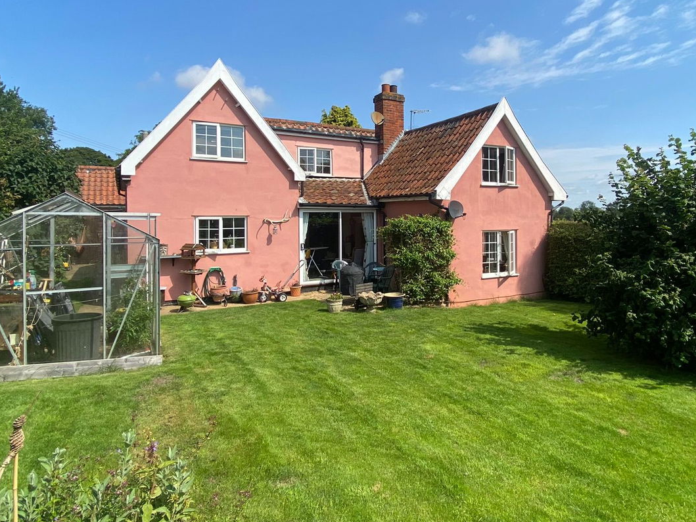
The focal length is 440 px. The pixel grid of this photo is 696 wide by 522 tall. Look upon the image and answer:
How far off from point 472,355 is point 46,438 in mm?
7041

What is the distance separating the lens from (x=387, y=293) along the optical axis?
14558 mm

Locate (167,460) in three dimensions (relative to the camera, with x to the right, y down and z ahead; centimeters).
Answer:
(-120, 134, 327)

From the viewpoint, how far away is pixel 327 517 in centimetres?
423

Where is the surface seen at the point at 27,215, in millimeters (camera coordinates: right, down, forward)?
(-5492, -845, 8089)

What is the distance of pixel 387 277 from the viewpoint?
1531 centimetres

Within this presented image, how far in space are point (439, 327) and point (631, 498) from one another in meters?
7.24

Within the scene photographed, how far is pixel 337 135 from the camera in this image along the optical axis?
18.7m

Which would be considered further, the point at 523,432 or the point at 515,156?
the point at 515,156

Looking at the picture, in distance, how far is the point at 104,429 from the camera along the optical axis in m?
6.12

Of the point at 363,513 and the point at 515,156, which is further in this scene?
the point at 515,156

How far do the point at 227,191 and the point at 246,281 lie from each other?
320 cm

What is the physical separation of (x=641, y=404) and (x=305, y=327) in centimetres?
766

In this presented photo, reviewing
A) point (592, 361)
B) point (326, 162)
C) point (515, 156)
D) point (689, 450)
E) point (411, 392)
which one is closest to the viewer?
point (689, 450)

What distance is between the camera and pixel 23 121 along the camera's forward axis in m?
45.3

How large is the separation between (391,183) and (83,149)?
63.6 m

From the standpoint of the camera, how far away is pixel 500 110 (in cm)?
1483

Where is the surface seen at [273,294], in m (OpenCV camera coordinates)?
(-2.53, 1.09, 15.87)

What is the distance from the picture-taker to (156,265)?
902cm

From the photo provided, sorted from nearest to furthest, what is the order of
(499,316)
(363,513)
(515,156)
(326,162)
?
(363,513) < (499,316) < (515,156) < (326,162)

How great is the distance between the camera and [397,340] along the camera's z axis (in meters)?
10.5

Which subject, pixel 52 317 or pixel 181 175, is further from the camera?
pixel 181 175

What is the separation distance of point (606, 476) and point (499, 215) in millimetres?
11875
